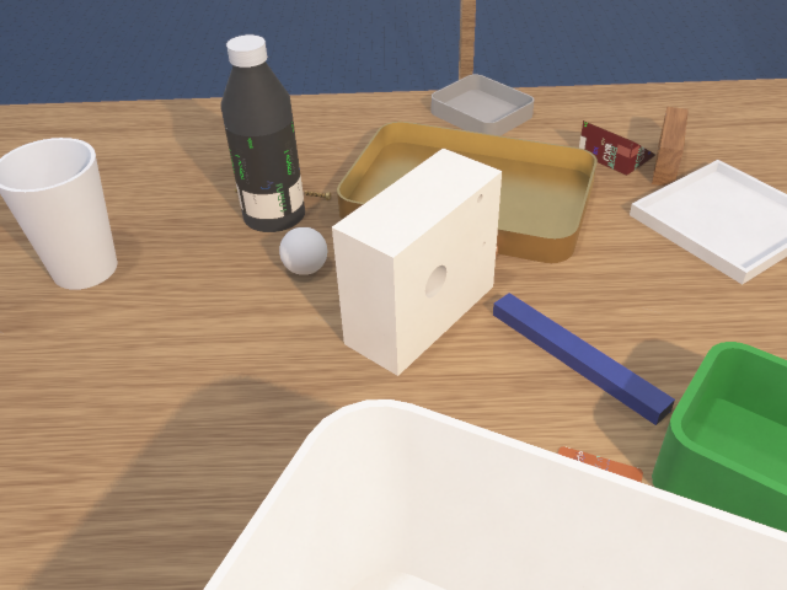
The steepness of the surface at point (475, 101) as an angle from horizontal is 0°.
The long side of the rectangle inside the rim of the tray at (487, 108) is 0.089 m.
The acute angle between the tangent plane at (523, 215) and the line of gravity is 90°.
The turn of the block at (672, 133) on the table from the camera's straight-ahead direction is 21°.
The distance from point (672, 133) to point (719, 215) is 0.094 m.
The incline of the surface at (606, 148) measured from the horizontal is 90°.
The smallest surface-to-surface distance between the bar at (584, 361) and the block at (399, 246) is 0.019 m.
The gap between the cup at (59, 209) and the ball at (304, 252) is 0.142 m.
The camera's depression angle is 42°.
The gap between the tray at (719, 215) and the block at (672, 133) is 0.005 m.
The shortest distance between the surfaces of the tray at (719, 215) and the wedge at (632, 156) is 0.046 m.
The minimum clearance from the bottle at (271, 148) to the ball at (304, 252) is 0.041 m.
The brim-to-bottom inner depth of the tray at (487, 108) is 0.018 m.
